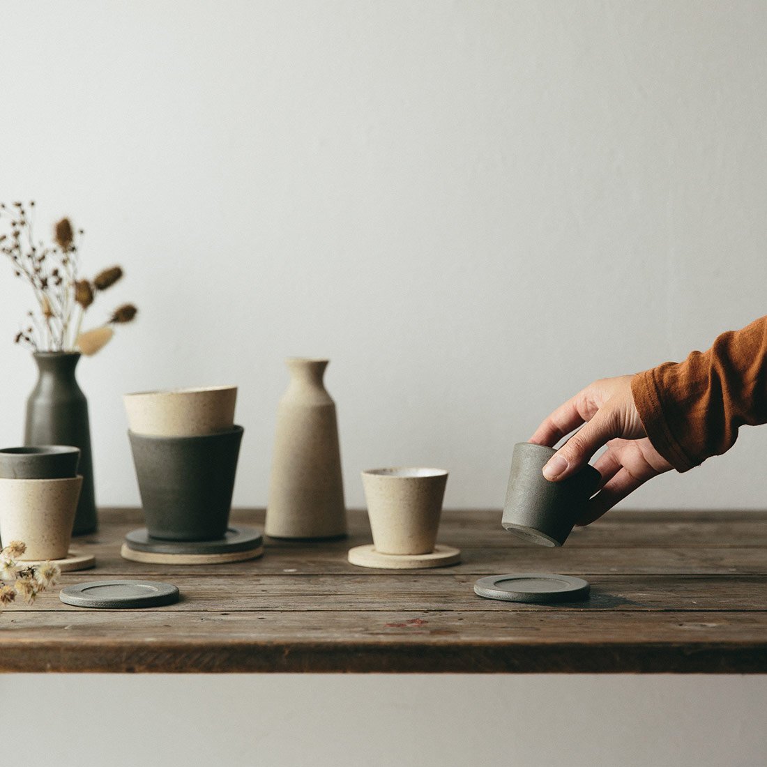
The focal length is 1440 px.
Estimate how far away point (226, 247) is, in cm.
165.2
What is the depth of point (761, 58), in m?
1.63
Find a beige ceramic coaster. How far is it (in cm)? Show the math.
Pixel: (189, 557)
Edge pixels: (123, 557), (262, 553)
Size in pixels = sqrt((262 - 123)^2 + (557 - 553)^2) = 139 px
True size ≈ 13.1 cm
Depth = focal length * true size / size in pixels = 1440 * 13.1 / 139 = 135.7 cm
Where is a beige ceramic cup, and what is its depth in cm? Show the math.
Pixel: (182, 411)
Edge pixels: (127, 415), (234, 408)
Size in pixels = sqrt((234 - 127)^2 + (415 - 408)^2) = 107 px
True size ≈ 10.1 cm
Depth = focal length * true size / size in pixels = 1440 * 10.1 / 107 = 135.9 cm
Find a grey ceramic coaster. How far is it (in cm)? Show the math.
Pixel: (532, 587)
Edge pixels: (474, 587), (589, 588)
Size in pixels = sqrt((589 - 474)^2 + (588 - 587)^2) = 115 px
True size ≈ 9.8 cm
Depth = focal length * true size / size in pixels = 1440 * 9.8 / 115 = 122.7 cm
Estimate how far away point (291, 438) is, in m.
1.47
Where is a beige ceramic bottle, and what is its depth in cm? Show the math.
Pixel: (307, 460)
Edge pixels: (305, 537), (307, 359)
Size in pixels = sqrt((307 - 305)^2 + (537 - 359)^2) = 178 px
True size ≈ 18.2 cm
Depth = focal length * true size / size in pixels = 1440 * 18.2 / 178 = 147.2 cm
